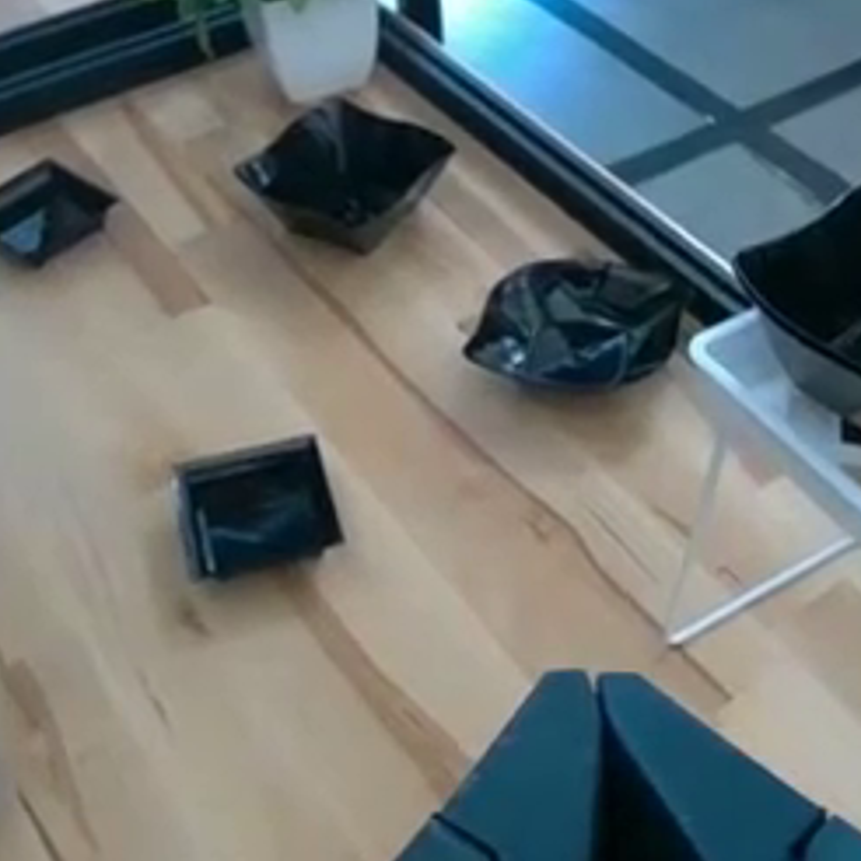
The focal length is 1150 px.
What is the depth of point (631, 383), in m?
0.530
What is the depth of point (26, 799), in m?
0.405
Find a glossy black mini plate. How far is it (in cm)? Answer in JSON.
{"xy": [43, 211], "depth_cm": 59.2}
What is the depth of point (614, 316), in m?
0.514
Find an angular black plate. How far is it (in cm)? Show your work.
Pixel: (260, 523)
Endpoints: (178, 527), (328, 490)
Size in the image = sqrt((328 - 178)**2 + (527 - 490)**2) = 154 px
Actual size ~ 6.2 cm
Depth = focal length * actual size / size in the image = 1150 * 6.2 / 154 = 46.3 cm
